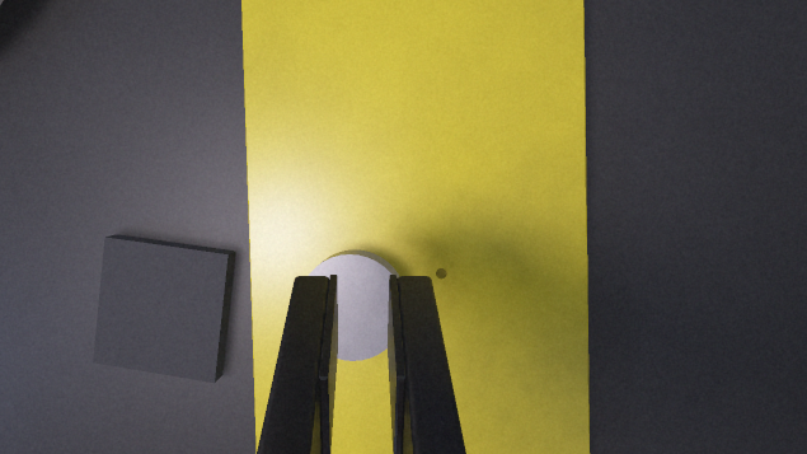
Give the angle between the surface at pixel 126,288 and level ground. 0°.
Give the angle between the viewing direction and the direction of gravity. 8°.
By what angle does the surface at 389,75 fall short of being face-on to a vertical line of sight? 0°.
